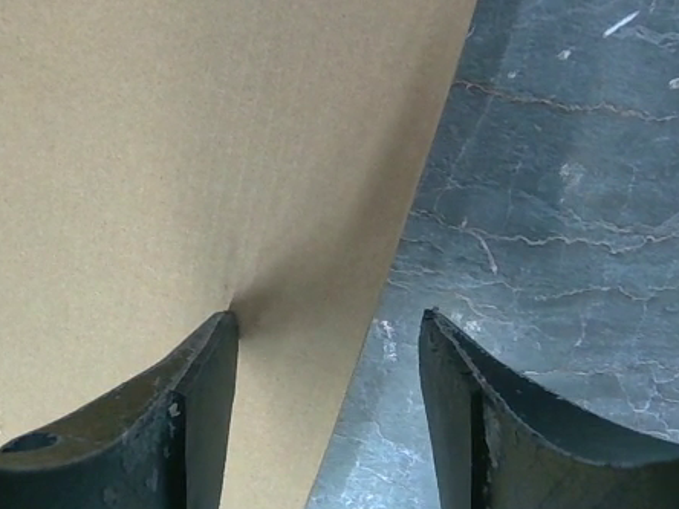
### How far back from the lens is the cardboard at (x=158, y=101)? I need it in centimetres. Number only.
13.6

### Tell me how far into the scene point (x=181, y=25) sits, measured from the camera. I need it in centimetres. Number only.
12.9

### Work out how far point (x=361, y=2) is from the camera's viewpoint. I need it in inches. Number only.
4.8

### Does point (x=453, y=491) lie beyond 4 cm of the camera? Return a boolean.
true

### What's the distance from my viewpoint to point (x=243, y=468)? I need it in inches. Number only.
6.7

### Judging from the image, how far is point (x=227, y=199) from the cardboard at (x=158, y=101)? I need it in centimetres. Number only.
2.7

